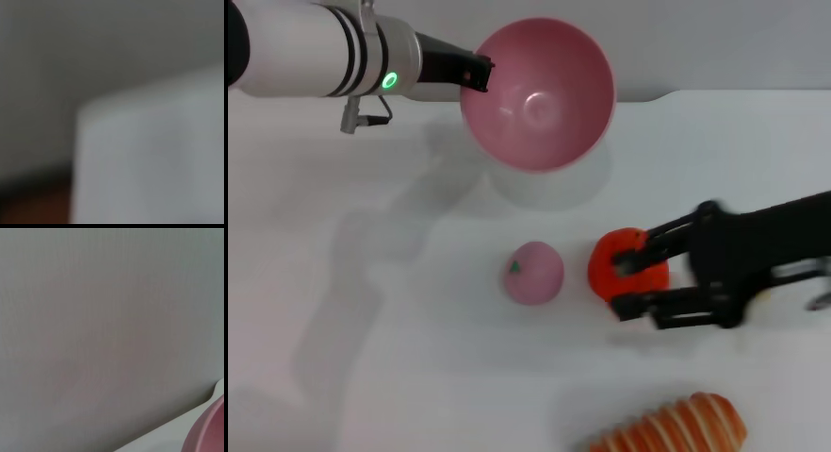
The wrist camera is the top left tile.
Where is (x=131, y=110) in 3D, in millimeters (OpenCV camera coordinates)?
(21, -1, 709)

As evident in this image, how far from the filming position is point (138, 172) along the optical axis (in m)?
0.612

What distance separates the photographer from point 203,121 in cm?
64.9

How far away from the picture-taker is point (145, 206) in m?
0.568

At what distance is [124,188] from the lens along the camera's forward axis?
598 mm

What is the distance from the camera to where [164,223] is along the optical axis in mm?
542

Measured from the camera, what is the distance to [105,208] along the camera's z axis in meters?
0.583

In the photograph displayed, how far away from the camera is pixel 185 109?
0.679m

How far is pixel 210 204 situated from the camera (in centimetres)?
54.3

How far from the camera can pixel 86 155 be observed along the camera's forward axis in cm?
66.1
